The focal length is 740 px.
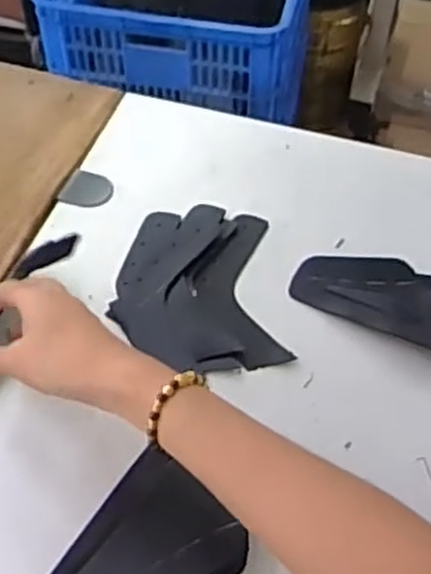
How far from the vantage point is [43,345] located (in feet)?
1.37

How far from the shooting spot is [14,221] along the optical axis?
63.9 centimetres

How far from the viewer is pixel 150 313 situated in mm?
570

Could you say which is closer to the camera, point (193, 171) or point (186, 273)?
point (186, 273)

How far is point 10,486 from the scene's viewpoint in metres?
0.48

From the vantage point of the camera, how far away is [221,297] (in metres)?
0.59

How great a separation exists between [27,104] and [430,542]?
59.0 centimetres

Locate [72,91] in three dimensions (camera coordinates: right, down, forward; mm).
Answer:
(-141, -190, 779)

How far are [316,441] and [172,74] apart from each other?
3.374 ft

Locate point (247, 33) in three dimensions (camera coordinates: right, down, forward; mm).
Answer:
(56, -427, 1343)

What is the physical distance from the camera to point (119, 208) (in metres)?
0.66

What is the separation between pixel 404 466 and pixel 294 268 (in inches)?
7.49

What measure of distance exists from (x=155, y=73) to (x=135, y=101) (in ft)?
2.15

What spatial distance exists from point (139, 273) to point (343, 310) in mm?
164

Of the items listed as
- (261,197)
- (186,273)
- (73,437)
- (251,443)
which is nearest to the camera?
(251,443)

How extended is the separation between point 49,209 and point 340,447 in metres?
0.33

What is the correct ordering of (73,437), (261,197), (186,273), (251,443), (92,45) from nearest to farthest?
(251,443), (73,437), (186,273), (261,197), (92,45)

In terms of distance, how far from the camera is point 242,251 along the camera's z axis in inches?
24.69

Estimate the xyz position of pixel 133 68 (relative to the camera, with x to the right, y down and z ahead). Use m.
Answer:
(-0.144, -0.383, 1.398)

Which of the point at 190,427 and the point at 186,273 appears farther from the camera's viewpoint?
the point at 186,273

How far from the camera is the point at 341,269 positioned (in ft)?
1.97

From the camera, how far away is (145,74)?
140.3 centimetres

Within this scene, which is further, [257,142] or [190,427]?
[257,142]
